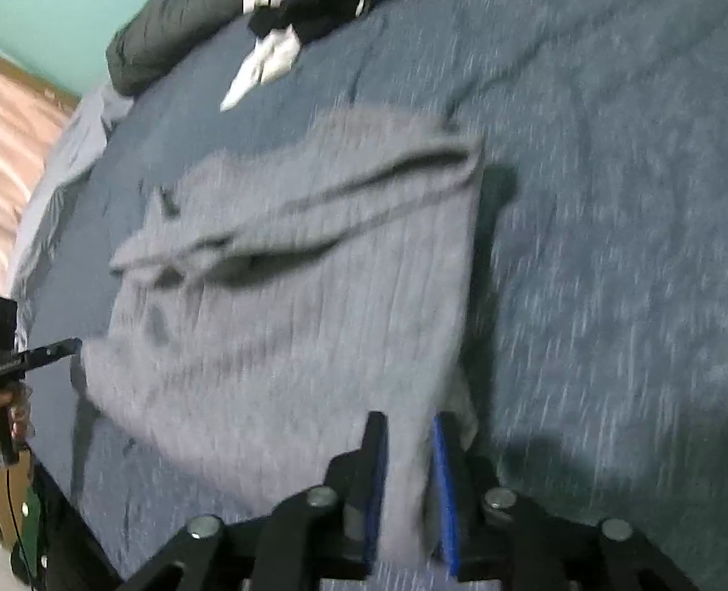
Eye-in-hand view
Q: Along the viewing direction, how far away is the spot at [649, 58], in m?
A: 0.180 m
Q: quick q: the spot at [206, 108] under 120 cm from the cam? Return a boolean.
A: true
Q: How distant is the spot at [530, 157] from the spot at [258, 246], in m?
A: 0.187 m
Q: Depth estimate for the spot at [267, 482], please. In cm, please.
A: 19.2 cm
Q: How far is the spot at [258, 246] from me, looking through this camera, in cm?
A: 26.1 cm
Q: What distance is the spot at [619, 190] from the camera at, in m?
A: 0.167 m
